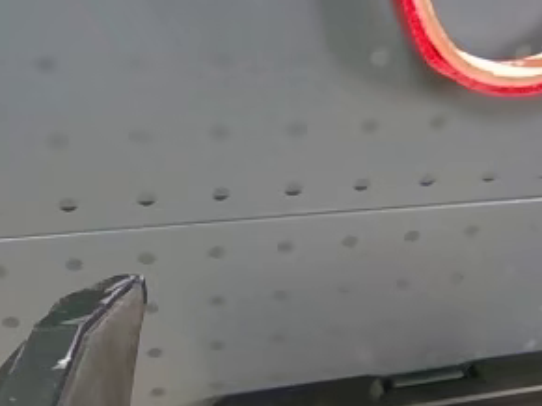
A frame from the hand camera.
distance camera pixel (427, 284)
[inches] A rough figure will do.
12

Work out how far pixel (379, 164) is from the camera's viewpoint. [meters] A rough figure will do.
0.26

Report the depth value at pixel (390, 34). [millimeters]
228

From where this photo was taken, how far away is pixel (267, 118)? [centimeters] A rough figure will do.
24

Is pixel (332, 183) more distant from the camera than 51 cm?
No

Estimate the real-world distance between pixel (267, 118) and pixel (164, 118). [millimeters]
32

